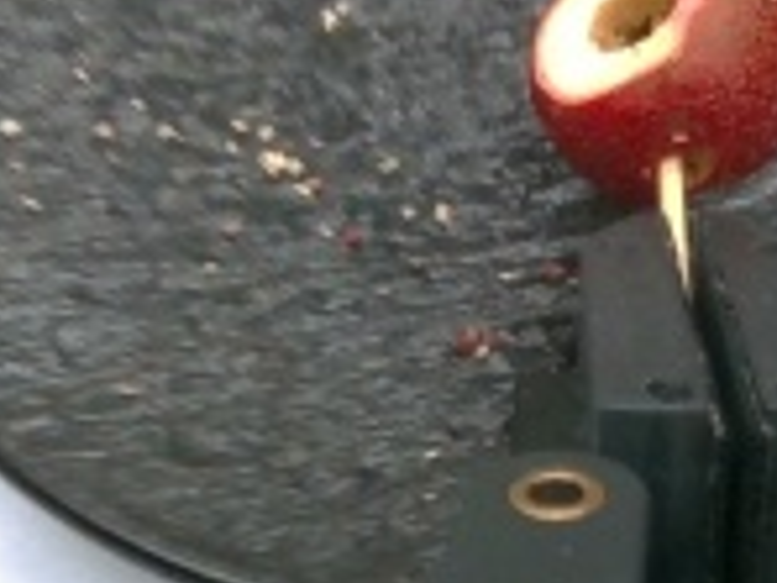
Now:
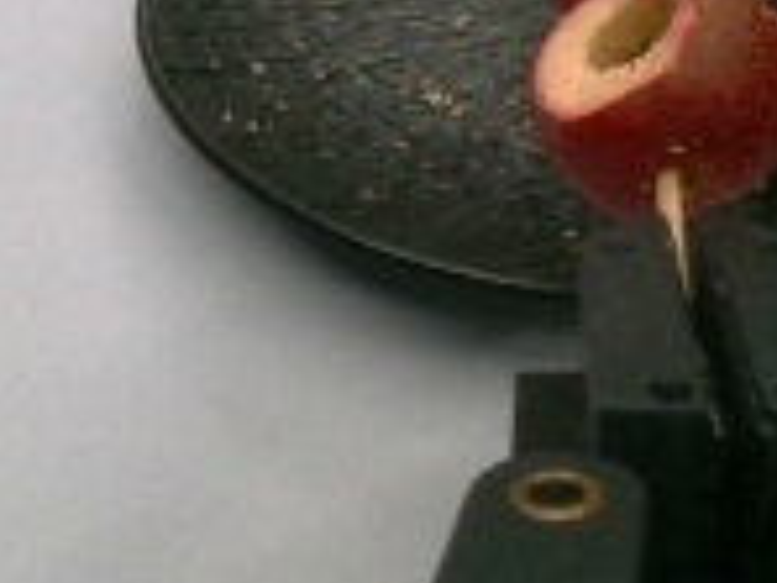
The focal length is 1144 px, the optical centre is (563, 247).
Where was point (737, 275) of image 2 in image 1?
on the gripper
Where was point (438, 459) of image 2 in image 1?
out of view
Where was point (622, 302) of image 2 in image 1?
on the gripper
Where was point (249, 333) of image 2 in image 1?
out of view
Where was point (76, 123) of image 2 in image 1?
out of view
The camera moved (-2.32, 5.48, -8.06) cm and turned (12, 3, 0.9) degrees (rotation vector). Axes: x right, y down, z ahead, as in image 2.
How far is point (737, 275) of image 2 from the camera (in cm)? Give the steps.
Same point in image 1: it moves with the camera, so can't triangulate
Depth ≈ 9.9 cm
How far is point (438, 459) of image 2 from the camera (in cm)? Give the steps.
Same point in image 1: out of view, so can't triangulate
Depth ≈ 19.0 cm
